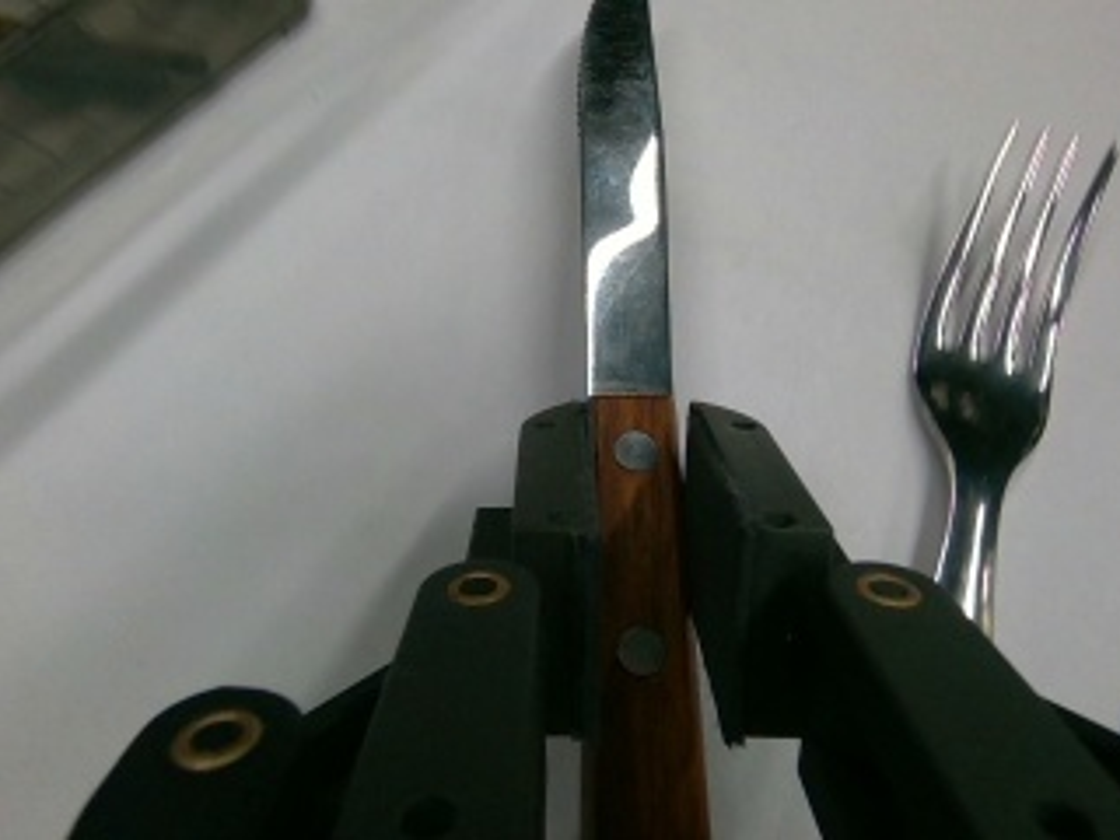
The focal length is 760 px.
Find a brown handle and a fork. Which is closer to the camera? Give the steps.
Brown handle: at (645, 803), depth: about 7.8 cm
Fork: at (985, 344), depth: about 13.7 cm
Comparison: 7.8 < 13.7
Closer to the camera: brown handle
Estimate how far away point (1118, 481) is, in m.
0.126
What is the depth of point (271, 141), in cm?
15.8
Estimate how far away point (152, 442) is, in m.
0.127
